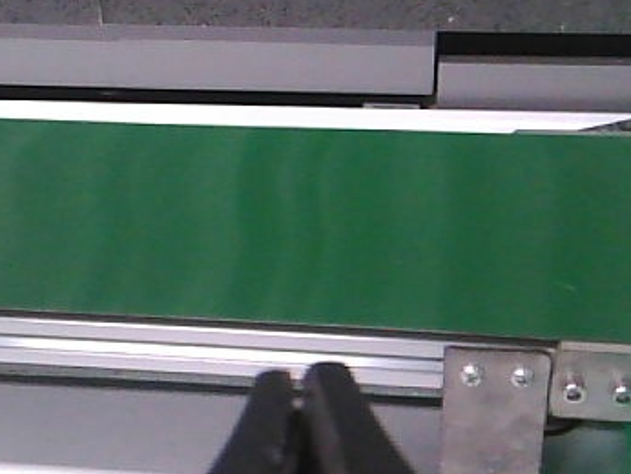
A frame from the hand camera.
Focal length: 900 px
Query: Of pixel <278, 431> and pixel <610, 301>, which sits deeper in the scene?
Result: pixel <610, 301>
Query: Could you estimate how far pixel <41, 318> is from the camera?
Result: roughly 304 millimeters
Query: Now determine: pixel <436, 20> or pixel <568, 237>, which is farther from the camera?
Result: pixel <436, 20>
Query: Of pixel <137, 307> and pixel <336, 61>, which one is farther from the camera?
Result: pixel <336, 61>
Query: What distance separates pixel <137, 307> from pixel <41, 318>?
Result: roughly 33 millimeters
